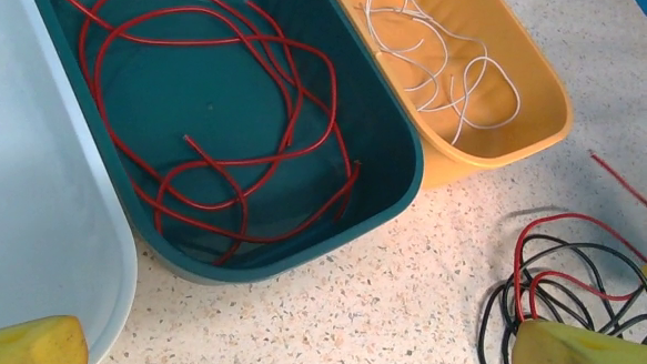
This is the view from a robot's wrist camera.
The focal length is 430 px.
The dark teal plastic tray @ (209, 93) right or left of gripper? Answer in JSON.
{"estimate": "left"}
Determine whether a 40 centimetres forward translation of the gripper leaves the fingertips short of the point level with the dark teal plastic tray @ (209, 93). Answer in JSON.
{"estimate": false}
